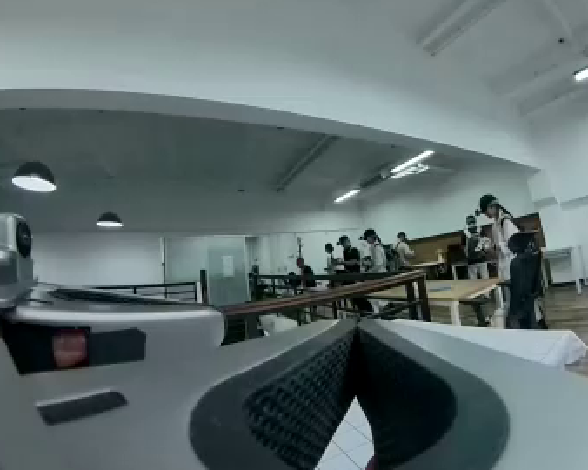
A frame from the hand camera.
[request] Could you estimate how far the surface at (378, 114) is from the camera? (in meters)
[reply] 1.599
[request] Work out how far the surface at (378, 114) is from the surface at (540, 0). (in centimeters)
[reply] 232.4
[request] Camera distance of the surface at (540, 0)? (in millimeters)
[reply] 1205
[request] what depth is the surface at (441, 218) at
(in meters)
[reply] 4.829
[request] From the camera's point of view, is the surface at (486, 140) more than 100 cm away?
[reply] Yes.
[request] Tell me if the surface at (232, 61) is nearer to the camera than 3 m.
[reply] Yes.
